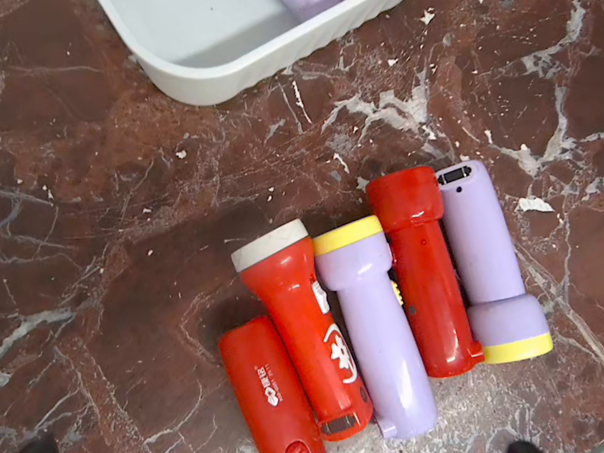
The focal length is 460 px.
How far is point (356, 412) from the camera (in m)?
0.253
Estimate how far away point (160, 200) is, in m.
0.300
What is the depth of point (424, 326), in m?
0.279
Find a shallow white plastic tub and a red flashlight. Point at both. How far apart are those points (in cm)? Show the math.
Shallow white plastic tub: at (201, 20), depth ≈ 32.8 cm
Red flashlight: at (405, 198), depth ≈ 28.3 cm
Gap across the image ≈ 18.0 cm
Depth gap = 32.8 − 28.3 = 4.5 cm
Distance = √(gap across the image² + depth gap²) = √(18.0² + 4.5²) = 18.6 cm
